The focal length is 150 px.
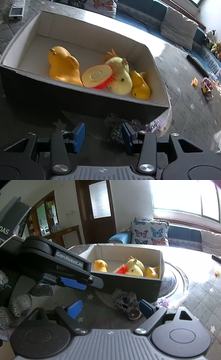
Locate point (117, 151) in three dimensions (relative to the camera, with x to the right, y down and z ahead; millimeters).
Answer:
(13, 101, 230)

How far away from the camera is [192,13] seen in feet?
7.867

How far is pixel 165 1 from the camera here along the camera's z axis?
6.410 ft

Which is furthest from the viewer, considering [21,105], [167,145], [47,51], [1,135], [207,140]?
[207,140]

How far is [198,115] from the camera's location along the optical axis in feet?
1.310

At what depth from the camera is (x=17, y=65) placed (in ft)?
0.741

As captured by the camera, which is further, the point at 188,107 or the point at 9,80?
the point at 188,107

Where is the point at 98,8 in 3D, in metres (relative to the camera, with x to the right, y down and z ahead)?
(-0.114, -0.842, 1.368)

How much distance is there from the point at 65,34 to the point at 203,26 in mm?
2897

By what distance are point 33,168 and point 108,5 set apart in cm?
162.6

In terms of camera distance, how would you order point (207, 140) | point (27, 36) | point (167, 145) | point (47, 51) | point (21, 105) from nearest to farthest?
point (167, 145) → point (21, 105) → point (27, 36) → point (47, 51) → point (207, 140)

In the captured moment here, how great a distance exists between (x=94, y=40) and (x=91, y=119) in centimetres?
19.2

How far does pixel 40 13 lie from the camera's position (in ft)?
0.861

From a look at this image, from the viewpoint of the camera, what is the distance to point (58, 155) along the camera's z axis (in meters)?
0.070

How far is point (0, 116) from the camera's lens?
0.176 m

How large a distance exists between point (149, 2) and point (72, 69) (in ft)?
6.245

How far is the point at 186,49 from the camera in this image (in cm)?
192.4

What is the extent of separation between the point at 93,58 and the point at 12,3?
35.0 cm

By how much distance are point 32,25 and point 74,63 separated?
12.7cm

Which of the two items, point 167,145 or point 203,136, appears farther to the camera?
point 203,136

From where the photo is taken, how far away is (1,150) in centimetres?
5.9

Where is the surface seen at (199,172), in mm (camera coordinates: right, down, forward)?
(41, 37, 50)

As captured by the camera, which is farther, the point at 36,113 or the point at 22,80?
the point at 36,113
